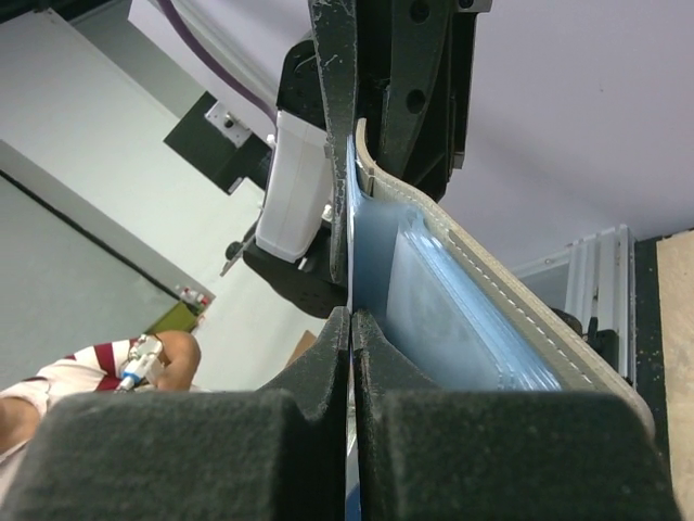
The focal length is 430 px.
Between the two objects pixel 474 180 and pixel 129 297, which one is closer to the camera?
pixel 474 180

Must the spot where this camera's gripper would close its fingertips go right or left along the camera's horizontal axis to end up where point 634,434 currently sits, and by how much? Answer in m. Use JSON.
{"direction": "right", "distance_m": 0.023}

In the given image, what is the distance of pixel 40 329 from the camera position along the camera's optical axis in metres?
2.32

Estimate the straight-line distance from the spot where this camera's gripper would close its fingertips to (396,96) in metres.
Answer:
0.09

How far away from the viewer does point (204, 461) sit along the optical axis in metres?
0.03

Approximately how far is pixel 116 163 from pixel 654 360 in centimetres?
291.0

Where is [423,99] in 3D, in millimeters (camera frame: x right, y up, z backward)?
(29, 70, -178)

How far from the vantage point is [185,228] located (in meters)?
2.74

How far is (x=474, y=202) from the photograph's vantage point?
28.75 inches

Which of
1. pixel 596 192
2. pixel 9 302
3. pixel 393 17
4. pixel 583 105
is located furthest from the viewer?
pixel 9 302

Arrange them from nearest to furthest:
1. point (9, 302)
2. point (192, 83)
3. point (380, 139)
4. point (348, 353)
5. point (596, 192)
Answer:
point (348, 353), point (380, 139), point (596, 192), point (9, 302), point (192, 83)

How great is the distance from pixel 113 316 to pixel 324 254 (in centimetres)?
248.6

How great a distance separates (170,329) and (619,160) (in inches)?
99.86

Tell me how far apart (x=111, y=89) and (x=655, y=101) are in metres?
3.10

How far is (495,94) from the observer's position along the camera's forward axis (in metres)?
0.57

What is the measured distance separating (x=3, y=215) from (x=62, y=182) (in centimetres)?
35.3

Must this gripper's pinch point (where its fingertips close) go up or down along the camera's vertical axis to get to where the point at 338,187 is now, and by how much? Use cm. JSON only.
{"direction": "up", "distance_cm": 5.1}

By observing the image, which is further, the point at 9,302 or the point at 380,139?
the point at 9,302

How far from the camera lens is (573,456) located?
3.1cm

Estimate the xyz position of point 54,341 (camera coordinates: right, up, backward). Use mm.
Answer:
(-1666, -417, -2340)

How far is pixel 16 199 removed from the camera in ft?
7.96

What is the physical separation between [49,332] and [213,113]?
6.369 feet

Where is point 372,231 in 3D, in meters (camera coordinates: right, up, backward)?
(0.006, 0.011, -0.139)

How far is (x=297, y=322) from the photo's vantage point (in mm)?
2945

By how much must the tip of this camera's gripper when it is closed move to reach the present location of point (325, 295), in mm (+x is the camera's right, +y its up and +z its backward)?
(-30, -17, -323)

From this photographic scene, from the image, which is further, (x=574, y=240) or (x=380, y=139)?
(x=574, y=240)

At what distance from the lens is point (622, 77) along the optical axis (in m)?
0.50
